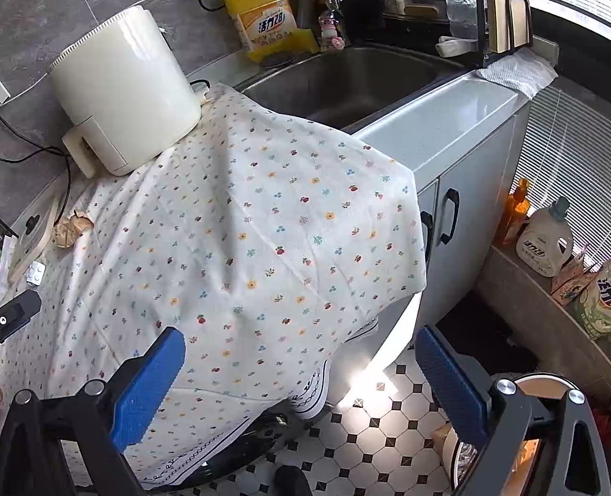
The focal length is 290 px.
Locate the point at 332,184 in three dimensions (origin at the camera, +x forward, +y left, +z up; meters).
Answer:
(0.271, -0.026, 0.060)

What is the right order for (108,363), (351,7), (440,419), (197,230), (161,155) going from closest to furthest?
1. (108,363)
2. (197,230)
3. (161,155)
4. (351,7)
5. (440,419)

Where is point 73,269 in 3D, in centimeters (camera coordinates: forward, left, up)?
(32.0, 33.1, -3.2)

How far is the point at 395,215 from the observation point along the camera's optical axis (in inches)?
10.79

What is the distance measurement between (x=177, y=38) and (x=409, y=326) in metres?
0.91

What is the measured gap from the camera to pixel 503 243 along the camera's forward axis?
72.7 cm

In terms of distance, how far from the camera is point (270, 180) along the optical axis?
0.29 m

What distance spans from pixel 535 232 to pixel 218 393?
32.07 inches

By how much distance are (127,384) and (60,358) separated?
308mm

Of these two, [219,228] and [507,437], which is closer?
[507,437]

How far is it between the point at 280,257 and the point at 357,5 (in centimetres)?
59.1

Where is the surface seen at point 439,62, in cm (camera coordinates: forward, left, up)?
(39.9, -23.9, 32.6)

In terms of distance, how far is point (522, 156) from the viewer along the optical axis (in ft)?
1.96

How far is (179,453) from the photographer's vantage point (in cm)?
31.7

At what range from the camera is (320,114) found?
62.7cm

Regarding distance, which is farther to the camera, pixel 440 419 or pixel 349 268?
pixel 440 419

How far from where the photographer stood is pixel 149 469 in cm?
31.0

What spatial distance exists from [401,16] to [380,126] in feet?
1.08

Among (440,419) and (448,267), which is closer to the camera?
(448,267)

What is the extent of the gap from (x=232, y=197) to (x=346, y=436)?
3.197 feet

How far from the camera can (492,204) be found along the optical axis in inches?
20.70

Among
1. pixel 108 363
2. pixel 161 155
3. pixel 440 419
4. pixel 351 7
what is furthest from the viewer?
pixel 440 419

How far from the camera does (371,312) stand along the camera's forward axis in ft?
1.17
